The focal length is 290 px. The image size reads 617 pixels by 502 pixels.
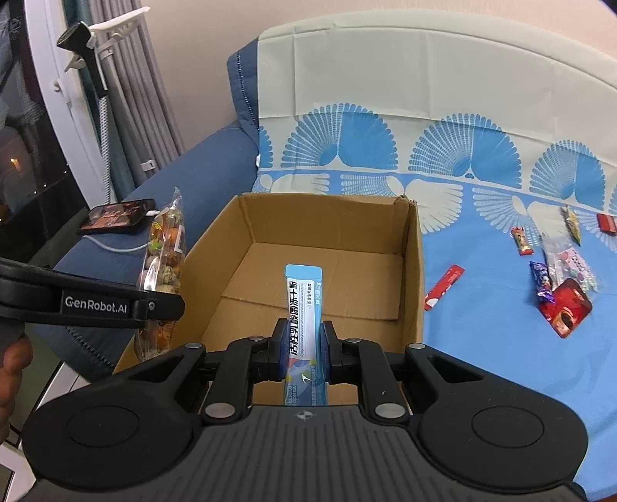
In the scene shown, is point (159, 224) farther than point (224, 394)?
Yes

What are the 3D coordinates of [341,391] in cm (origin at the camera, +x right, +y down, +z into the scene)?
(3.6, 13.5, 27.4)

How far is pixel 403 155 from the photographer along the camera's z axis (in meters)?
0.558

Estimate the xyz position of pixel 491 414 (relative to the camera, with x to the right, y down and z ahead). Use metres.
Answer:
(0.041, 0.035, 0.048)

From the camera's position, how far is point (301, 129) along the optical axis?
1.981ft

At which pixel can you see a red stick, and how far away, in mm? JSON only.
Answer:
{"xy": [443, 288], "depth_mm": 398}

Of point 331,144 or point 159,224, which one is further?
point 331,144

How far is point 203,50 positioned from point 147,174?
45.2cm

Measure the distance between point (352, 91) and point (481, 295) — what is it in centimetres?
47.8

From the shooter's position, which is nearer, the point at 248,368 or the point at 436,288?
the point at 248,368

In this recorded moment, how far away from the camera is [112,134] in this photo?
653 millimetres

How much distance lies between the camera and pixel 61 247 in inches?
33.87

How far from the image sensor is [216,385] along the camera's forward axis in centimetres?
6.6

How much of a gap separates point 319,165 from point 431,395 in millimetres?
591

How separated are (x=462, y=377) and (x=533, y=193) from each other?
0.641 m

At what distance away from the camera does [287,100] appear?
1.934ft

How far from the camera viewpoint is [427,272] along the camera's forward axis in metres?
0.431

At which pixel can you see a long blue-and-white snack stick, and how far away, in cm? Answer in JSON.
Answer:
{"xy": [303, 305], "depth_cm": 13.4}

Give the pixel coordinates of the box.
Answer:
[410, 278]

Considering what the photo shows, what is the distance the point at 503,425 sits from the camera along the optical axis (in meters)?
0.043
